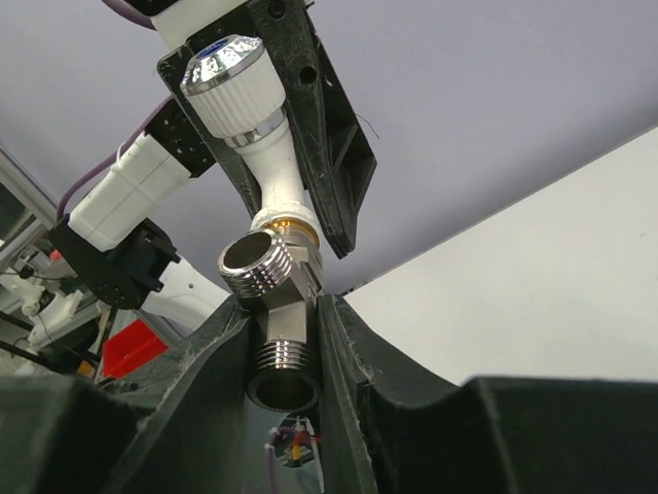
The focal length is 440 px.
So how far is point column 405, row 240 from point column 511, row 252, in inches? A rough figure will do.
It comes to 8 in.
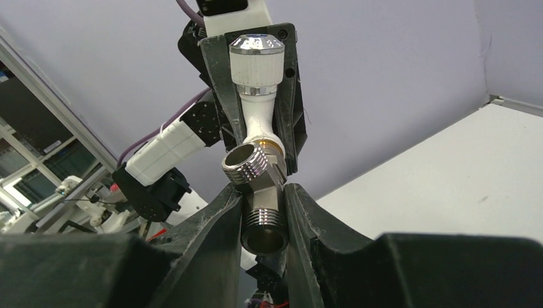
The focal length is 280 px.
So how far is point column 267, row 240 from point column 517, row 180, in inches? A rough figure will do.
It comes to 27 in.
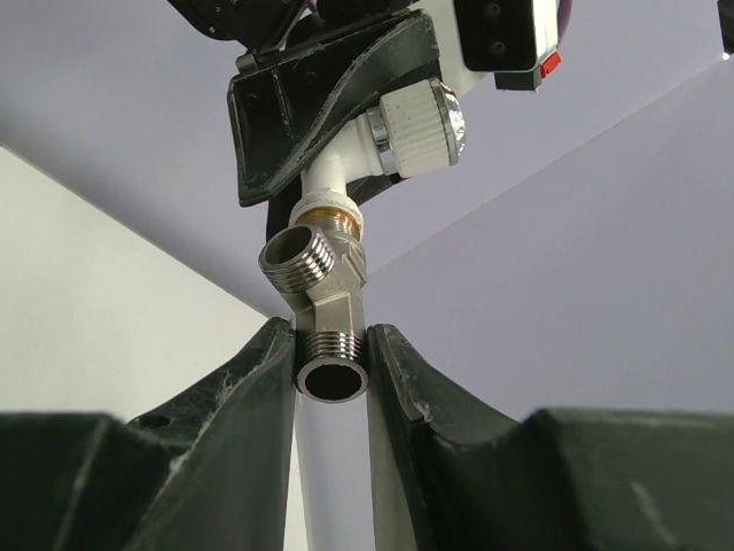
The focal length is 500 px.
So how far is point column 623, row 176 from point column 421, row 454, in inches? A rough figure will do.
It comes to 35 in.
